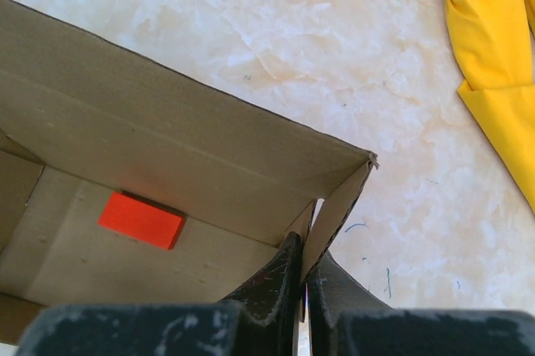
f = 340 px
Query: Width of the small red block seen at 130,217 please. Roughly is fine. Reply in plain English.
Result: The breadth of the small red block seen at 130,217 is about 1 inch.
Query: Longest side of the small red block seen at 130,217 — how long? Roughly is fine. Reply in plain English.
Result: Based on the photo, the length of the small red block seen at 130,217 is estimated at 2 inches.
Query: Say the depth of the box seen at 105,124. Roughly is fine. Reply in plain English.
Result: The camera is separated from the box seen at 105,124 by 6 inches.
